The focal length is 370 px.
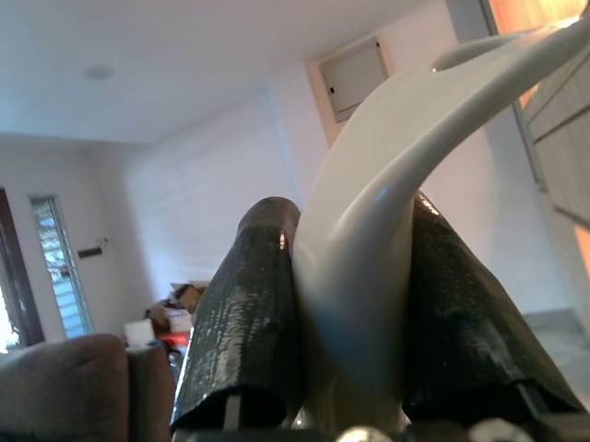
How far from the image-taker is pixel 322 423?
2.70 inches

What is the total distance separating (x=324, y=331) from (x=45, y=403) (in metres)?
1.09

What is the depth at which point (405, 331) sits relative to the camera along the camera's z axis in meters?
0.06

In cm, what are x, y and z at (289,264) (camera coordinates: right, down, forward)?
(-0.1, 0.9, 6.7)

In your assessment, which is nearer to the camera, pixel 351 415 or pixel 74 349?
pixel 351 415

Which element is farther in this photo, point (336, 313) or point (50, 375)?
point (50, 375)

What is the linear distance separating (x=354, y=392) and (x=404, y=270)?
2.4cm

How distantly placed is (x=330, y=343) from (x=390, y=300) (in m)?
0.01

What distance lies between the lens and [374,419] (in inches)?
2.63

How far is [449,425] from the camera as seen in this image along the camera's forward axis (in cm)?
7.0

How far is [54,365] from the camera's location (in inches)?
35.07

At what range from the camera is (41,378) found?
89.1cm

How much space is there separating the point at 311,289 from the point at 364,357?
0.01 meters

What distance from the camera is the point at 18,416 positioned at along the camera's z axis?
904 mm

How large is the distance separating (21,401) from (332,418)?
1148 millimetres

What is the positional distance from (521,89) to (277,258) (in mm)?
52

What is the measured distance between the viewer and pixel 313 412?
0.07 metres

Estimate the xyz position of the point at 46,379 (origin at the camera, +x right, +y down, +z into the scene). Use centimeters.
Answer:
(-58.9, 39.0, 88.3)

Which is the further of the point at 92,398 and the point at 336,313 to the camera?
the point at 92,398

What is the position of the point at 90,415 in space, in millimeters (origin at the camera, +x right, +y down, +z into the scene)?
(-467, 458, 851)

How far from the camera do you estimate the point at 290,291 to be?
6.4cm
